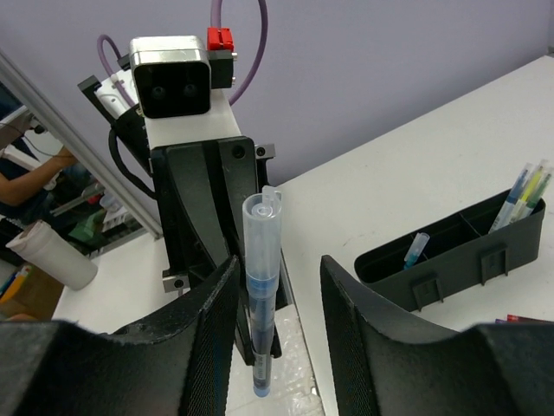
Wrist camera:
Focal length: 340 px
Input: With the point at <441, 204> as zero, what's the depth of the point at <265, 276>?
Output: About -474mm
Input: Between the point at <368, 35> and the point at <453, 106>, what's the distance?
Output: About 251mm
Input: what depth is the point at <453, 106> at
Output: About 762mm
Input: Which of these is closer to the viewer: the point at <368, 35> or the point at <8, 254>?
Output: The point at <368, 35>
